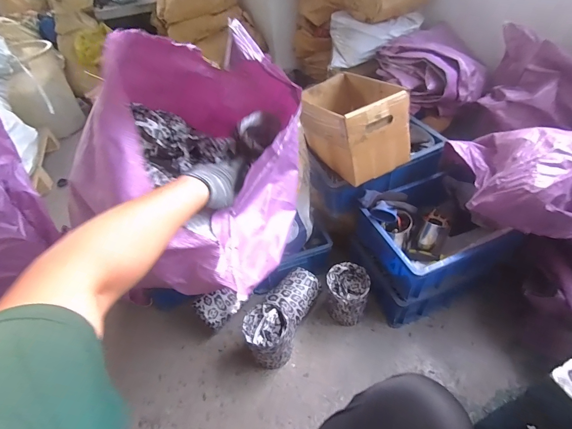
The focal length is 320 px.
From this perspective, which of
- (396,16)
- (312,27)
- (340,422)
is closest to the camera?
(340,422)

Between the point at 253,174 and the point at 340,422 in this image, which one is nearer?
the point at 340,422

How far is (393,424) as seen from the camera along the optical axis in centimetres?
38.5

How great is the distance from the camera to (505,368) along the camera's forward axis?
0.86 meters

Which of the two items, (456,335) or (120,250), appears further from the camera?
(456,335)

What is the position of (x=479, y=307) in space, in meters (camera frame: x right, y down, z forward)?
(0.570, 0.274, 0.928)

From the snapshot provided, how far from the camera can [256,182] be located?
64.3 centimetres

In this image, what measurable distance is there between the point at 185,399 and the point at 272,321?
326 millimetres

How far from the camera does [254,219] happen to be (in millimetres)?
666

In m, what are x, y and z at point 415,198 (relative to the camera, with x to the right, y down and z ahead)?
(0.431, -0.052, 1.054)

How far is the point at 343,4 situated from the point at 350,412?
1.52 m

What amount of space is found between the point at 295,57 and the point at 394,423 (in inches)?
67.05

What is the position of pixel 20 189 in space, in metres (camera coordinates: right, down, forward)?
(-0.869, -0.082, 1.032)

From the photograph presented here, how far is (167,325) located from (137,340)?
0.320ft

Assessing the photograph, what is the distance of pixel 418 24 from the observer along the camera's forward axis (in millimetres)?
1214

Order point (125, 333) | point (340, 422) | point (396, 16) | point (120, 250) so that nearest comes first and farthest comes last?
point (120, 250) → point (340, 422) → point (125, 333) → point (396, 16)

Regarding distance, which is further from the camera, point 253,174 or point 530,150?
point 530,150

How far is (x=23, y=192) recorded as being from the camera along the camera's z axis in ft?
3.44

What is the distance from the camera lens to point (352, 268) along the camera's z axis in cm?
95.2

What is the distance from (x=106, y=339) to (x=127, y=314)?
0.287 ft

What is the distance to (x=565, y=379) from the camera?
17.60 inches

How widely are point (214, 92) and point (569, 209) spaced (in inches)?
31.66

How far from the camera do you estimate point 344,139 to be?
2.544ft
